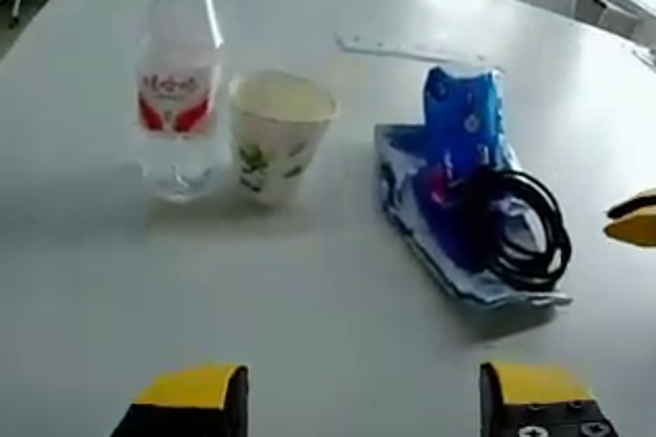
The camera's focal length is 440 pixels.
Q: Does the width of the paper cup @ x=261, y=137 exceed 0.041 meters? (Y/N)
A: Y.
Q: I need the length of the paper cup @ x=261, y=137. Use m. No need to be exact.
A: 0.09 meters.
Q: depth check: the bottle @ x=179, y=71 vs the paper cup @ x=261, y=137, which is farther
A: The paper cup.
